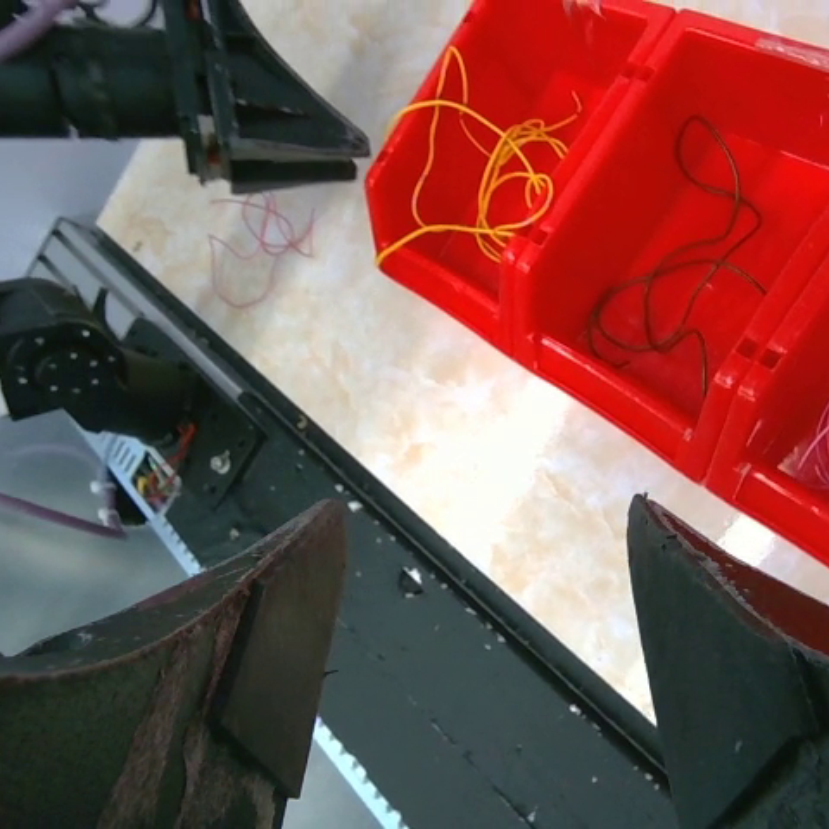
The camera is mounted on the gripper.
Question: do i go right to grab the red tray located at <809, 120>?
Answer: Yep.

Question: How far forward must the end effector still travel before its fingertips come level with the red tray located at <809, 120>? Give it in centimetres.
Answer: 21.9

